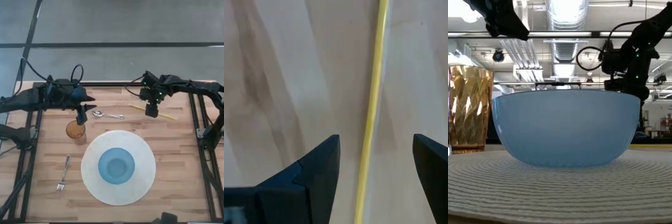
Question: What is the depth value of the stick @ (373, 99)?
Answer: 0.158 metres

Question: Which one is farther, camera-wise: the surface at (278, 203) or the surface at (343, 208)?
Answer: The surface at (343, 208)

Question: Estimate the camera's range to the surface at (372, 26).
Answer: 0.154 metres

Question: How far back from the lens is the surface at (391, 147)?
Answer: 0.164 metres

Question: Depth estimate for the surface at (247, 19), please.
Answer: 0.163 metres

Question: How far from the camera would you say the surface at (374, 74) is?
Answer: 0.156 metres

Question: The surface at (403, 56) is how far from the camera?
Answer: 0.154 metres

